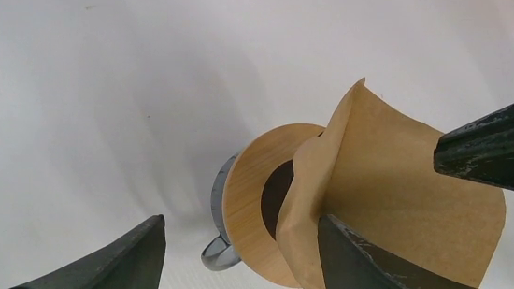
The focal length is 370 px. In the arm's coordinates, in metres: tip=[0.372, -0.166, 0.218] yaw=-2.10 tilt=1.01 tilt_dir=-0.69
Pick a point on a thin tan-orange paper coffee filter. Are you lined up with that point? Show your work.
Thin tan-orange paper coffee filter: pixel (365, 172)
Where the gripper would land if it went straight down: (189, 220)
Gap right in the image ≈ 0.061 m
Gap up in the image ≈ 0.023 m
Image right, in the arm's axes = (cos(yaw), sin(yaw)) = (cos(-2.10), sin(-2.10)) = (-0.505, -0.863)
Image up, in the arm's axes = (-sin(yaw), cos(yaw)) = (0.863, -0.505)
Move = gap right × image right + gap up × image up = 0.061 × (-0.505, -0.863) + 0.023 × (0.863, -0.505) = (-0.011, -0.064) m
Goal = tip + move = (0.372, -0.166) + (-0.011, -0.064) = (0.361, -0.230) m
Distance to move = √((-0.011)² + (-0.064)²) = 0.065 m
Lined up (within 0.02 m)? 0.065 ≥ 0.02, so no
